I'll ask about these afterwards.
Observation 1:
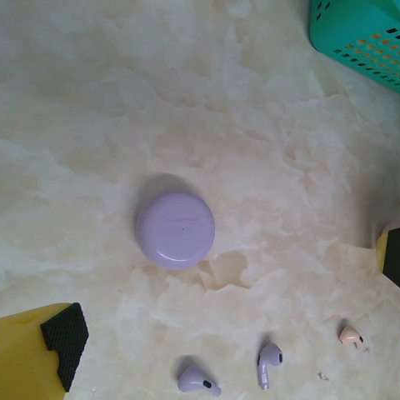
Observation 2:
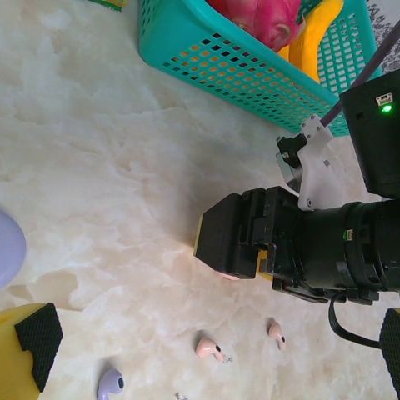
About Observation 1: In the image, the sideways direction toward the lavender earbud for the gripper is right.
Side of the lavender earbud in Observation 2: left.
